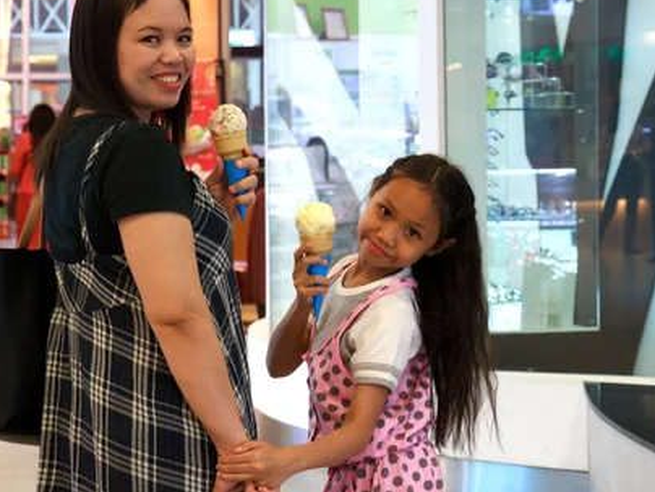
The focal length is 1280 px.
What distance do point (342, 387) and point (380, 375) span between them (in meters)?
0.14

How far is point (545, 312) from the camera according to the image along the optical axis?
17.1 feet

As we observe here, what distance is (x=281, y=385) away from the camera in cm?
575

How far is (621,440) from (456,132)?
1.68 meters

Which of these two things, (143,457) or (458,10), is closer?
(143,457)

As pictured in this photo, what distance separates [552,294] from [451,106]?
888mm

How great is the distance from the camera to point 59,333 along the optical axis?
1979 millimetres

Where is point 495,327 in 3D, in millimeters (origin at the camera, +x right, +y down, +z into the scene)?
(679, 328, 5192)

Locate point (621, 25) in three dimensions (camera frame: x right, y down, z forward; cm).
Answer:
(115, -86, 502)

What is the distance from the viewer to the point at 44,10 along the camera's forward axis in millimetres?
22871

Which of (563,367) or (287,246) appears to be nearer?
(563,367)

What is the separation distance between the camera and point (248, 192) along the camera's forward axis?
2125mm

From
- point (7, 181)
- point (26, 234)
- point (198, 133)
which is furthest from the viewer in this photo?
point (7, 181)

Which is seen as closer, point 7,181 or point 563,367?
point 563,367

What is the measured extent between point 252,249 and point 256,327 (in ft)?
9.35

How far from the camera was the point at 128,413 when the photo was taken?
1.85m

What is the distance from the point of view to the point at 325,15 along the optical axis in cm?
592

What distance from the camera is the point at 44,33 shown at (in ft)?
74.9

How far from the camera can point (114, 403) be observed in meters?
1.86

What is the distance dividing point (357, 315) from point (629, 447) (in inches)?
68.7

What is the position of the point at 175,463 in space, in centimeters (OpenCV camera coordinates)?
(-22, 31, 185)

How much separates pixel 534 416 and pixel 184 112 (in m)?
2.93

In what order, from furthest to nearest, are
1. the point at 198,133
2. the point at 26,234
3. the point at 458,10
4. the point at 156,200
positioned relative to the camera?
the point at 198,133, the point at 458,10, the point at 26,234, the point at 156,200
